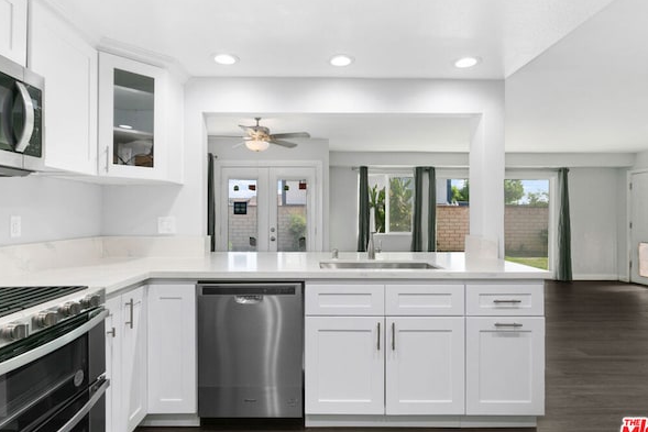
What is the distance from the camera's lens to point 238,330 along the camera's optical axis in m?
2.32

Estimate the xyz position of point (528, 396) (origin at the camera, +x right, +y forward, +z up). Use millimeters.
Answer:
(1157, 2314, -1021)

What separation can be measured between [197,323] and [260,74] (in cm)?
173

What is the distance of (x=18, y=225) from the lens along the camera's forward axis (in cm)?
210

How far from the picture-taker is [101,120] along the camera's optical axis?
2.36 m

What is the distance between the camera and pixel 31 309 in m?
1.28

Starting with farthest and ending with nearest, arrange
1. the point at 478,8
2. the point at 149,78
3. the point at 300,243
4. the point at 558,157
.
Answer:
1. the point at 558,157
2. the point at 300,243
3. the point at 149,78
4. the point at 478,8

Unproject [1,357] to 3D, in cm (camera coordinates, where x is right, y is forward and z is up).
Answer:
(-88, 111, -39)

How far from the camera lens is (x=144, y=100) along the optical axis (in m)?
2.59

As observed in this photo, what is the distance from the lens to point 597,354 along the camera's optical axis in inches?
144

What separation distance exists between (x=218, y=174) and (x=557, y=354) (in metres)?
5.04

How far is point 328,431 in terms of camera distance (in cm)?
233

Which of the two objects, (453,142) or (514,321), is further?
(453,142)

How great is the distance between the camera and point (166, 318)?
231cm

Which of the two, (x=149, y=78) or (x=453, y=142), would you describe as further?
(x=453, y=142)

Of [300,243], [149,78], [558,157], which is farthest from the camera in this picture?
[558,157]

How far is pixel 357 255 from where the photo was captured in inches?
131

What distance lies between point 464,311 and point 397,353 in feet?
1.46

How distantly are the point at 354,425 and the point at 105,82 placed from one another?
2470 millimetres

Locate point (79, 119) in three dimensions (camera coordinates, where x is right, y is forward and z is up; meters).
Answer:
(-1.29, 2.16, 0.51)

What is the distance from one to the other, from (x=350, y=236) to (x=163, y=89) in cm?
551

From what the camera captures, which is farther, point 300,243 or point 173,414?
point 300,243

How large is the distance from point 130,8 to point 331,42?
107cm
